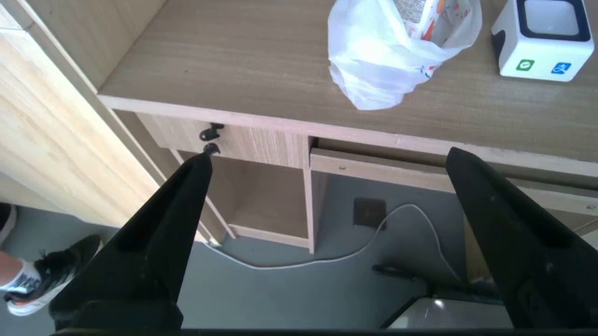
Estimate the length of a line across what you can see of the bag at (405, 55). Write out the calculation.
Actual size ~ 15.1 cm
Opposite edges: (329, 55), (456, 55)
Size in the image = 456 - 329 = 127 px
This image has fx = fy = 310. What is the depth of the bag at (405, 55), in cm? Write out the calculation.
Distance from the camera = focal length * actual size / size in the image = 310 * 15.1 / 127 = 36.9 cm
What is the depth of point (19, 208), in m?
1.245
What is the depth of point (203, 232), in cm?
94.6
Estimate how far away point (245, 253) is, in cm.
107.1
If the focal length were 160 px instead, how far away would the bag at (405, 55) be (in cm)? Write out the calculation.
Distance from the camera = focal length * actual size / size in the image = 160 * 15.1 / 127 = 19.0 cm
